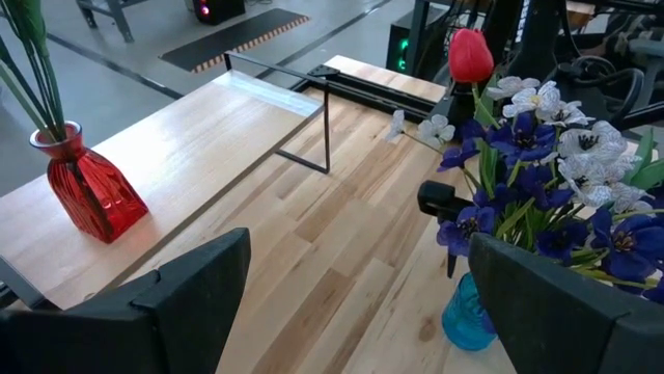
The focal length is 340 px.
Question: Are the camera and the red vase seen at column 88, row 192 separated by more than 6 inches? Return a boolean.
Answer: true

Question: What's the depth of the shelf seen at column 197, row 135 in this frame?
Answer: 17.7 inches

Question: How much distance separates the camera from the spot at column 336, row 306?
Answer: 17.4 inches

